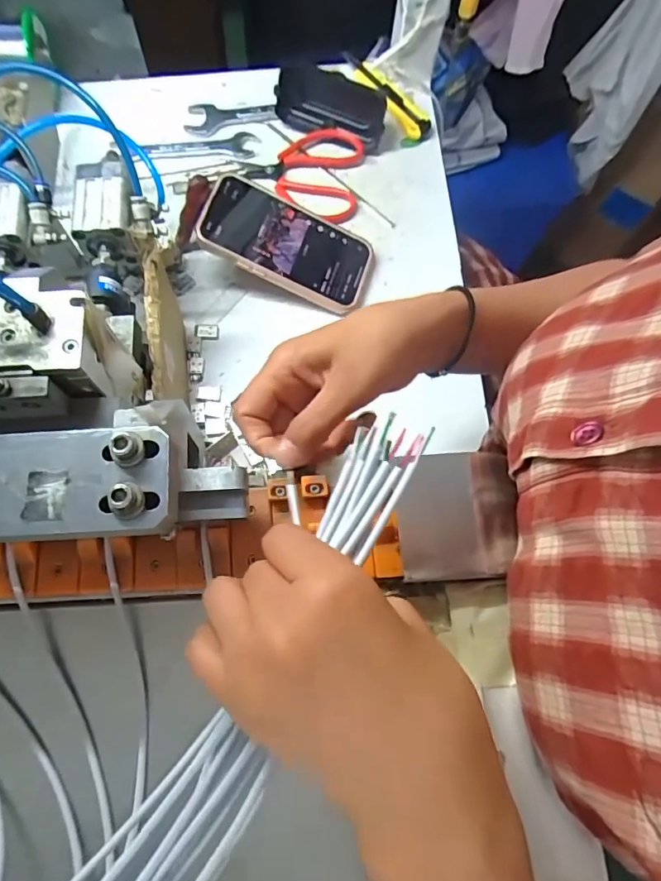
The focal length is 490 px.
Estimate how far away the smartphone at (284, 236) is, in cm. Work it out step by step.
Edge pixels: (205, 205), (363, 287)
Actual span parallel to the image plane: about 15.6 cm
Span in the image = sqrt((363 - 205)^2 + (287 - 205)^2) = 178 px
Depth = focal length * actual span / span in the image = 490 * 15.6 / 178 = 42.9 cm
